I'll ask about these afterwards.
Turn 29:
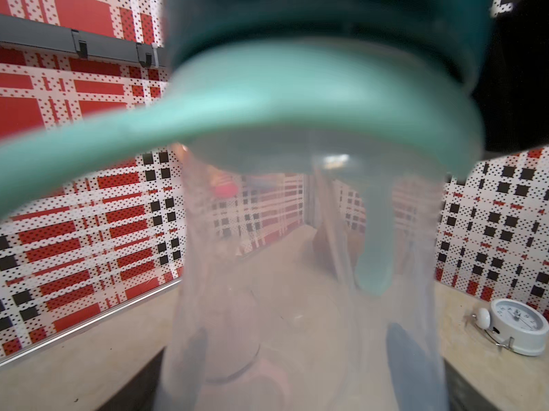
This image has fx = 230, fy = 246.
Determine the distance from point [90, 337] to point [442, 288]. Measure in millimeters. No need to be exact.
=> 726 millimetres
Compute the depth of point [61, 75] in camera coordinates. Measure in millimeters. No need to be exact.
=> 394 millimetres
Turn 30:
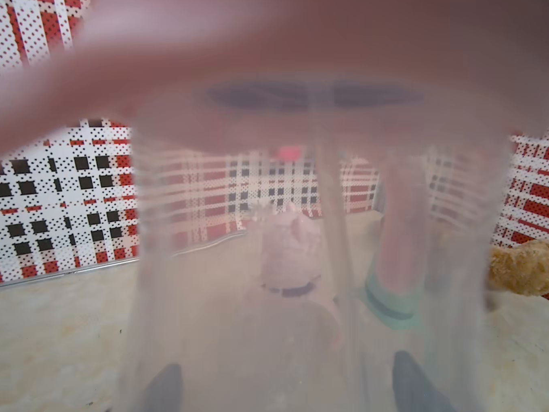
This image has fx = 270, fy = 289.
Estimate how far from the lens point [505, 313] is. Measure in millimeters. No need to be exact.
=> 429 millimetres
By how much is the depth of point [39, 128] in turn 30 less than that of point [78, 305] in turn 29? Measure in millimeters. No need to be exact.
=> 400 millimetres
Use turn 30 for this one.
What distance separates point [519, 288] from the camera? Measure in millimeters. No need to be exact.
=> 385 millimetres
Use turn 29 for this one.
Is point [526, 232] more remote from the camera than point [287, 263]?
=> Yes
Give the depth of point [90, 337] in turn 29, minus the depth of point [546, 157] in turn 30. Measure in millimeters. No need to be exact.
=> -76 millimetres
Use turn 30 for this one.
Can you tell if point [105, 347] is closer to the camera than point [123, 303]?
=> Yes
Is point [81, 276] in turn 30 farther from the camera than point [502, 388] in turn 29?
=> Yes
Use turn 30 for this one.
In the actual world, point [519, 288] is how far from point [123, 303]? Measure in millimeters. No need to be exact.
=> 596 millimetres
